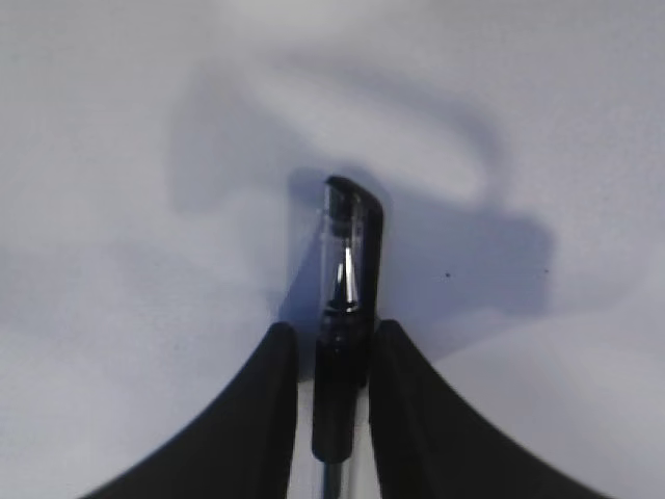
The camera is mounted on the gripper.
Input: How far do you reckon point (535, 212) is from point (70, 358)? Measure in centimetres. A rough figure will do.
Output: My estimate is 11 centimetres.
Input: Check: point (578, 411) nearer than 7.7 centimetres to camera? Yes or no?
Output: no
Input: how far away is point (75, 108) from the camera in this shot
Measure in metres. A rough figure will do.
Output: 0.11 metres.
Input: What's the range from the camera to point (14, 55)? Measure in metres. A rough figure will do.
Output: The camera is 0.10 metres from point (14, 55).
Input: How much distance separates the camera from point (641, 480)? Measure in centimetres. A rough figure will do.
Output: It's 13 centimetres away.
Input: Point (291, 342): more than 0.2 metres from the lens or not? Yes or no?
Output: no
